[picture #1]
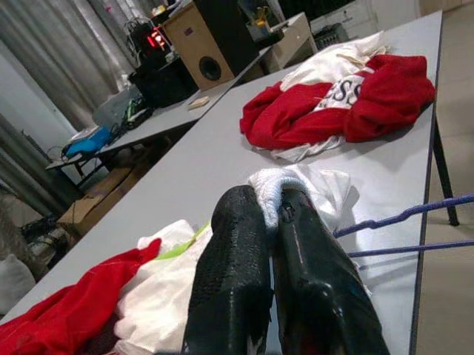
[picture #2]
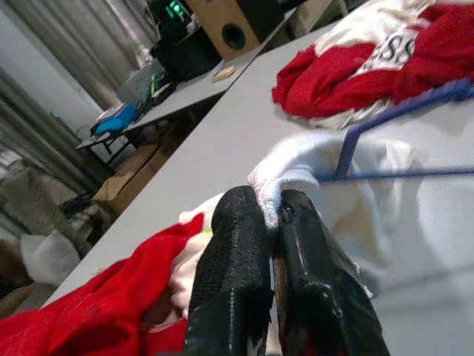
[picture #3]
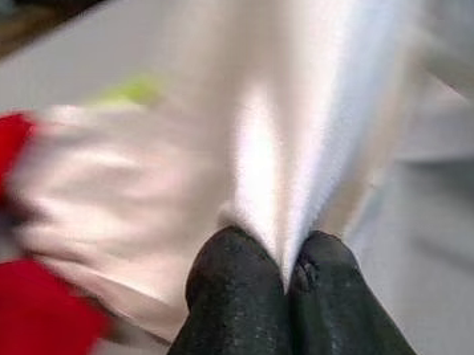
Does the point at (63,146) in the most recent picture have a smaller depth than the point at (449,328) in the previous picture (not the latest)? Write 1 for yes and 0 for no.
0
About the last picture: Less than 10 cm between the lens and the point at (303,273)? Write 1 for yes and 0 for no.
1
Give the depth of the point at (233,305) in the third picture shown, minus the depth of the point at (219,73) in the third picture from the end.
-121.0 cm
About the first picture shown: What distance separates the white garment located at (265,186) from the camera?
8.4 cm
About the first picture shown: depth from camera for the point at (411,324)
24.4 cm
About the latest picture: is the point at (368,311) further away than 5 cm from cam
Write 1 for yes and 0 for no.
1
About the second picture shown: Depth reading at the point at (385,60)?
45.8 cm
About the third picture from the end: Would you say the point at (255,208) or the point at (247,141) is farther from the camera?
The point at (247,141)
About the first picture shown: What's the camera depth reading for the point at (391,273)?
28.3 cm
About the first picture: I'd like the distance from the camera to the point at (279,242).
7.0 cm
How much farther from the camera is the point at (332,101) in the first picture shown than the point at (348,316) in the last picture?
43.9 cm
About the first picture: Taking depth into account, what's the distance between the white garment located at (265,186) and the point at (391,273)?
25.6 cm
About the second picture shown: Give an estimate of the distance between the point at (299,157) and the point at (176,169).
69.5 cm
